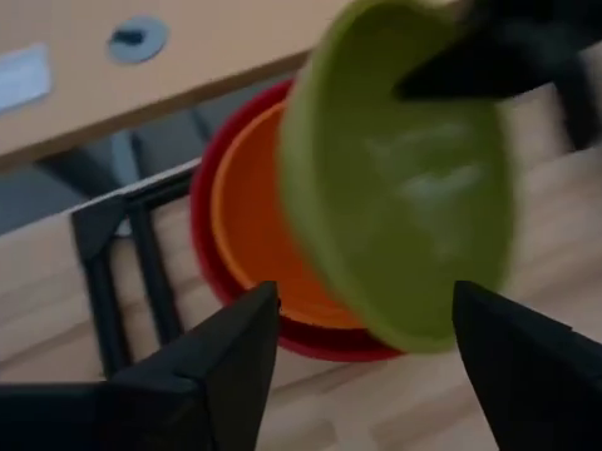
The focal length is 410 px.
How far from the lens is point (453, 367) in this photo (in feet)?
1.206

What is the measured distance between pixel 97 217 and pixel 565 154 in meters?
0.512

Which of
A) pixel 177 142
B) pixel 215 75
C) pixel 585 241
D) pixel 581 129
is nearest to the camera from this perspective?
pixel 581 129

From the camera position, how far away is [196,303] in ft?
1.365

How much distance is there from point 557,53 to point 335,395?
0.319 meters

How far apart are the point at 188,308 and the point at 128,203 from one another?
0.430ft

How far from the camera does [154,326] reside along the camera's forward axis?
1.309ft

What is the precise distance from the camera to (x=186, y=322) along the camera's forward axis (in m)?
0.410

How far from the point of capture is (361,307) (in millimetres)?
178

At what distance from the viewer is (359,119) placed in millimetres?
253

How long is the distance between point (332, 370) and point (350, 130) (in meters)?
0.235

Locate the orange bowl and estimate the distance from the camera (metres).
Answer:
(248, 216), 0.360 metres

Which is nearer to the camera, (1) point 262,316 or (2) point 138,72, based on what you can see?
(1) point 262,316

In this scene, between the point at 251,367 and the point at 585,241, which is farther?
the point at 585,241

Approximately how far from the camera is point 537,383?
6.6 cm

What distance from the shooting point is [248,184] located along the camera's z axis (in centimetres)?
36.6

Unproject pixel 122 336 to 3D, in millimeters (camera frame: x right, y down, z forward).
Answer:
(-171, 107, 404)

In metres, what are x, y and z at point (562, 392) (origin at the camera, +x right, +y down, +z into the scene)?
(0.041, 0.026, 0.060)
